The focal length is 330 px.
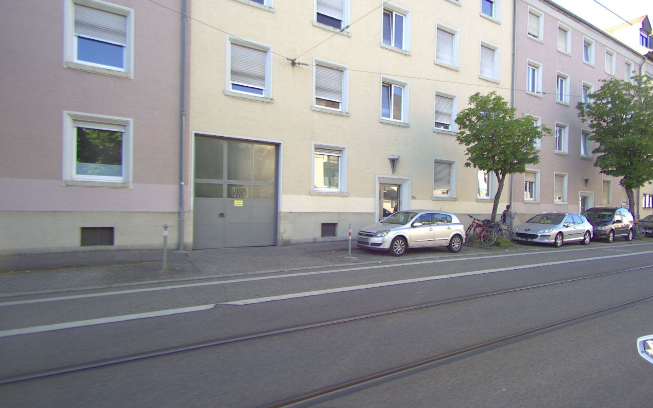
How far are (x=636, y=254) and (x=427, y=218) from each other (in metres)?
6.97

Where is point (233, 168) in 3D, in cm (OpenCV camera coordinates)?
(-335, -130, 1182)

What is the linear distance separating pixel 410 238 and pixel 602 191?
23.7m

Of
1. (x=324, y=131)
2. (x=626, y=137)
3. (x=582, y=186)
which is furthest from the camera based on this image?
(x=582, y=186)

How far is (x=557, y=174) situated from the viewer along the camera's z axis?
73.8 feet

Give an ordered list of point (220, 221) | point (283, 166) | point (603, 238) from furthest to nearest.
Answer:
point (603, 238) > point (283, 166) > point (220, 221)

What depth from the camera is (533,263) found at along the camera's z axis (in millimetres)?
9091

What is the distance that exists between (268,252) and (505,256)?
294 inches

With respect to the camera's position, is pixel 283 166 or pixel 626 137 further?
pixel 626 137

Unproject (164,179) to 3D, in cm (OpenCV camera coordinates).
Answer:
(-513, -83, 1046)

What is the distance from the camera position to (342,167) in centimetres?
1378

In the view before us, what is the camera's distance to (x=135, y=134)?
10.1 metres

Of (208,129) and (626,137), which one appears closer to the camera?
(208,129)

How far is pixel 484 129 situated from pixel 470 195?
19.2 feet

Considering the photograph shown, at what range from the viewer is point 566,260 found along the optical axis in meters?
9.61

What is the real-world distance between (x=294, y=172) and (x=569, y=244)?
500 inches

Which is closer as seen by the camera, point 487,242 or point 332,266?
point 332,266

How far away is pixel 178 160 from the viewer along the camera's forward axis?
10.6 meters

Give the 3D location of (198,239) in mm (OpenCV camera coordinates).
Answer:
(-4381, 1052, 11240)

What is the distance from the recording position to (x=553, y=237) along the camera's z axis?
575 inches

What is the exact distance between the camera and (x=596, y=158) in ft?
69.1

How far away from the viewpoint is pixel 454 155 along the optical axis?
1706cm

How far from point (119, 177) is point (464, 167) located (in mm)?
15340
